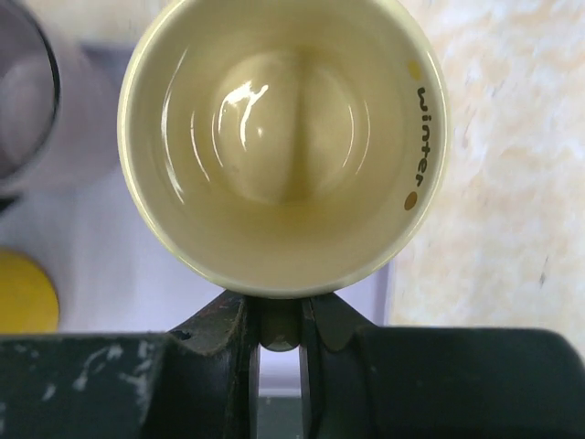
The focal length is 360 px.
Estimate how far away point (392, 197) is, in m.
0.10
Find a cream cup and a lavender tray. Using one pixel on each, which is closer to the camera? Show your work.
Cream cup: pixel (283, 145), depth ≈ 13.1 cm
Lavender tray: pixel (90, 246), depth ≈ 23.6 cm
Compare the depths: 13.1 < 23.6
Closer: cream cup
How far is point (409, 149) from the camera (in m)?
0.10
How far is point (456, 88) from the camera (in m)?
0.24
